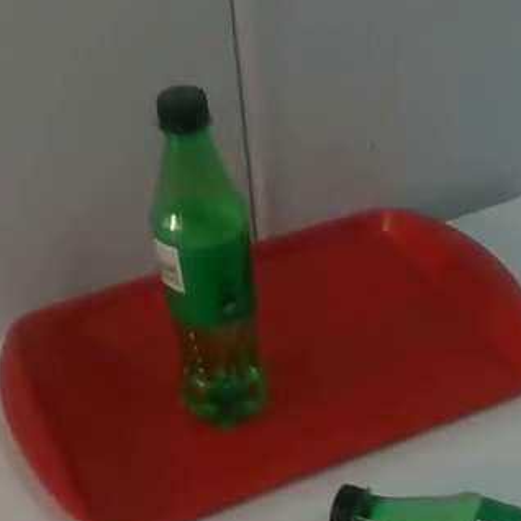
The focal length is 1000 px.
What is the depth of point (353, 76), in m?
0.795
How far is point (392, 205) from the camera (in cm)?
89.7
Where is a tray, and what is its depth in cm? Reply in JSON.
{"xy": [398, 326], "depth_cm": 77.7}
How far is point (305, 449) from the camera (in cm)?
67.4
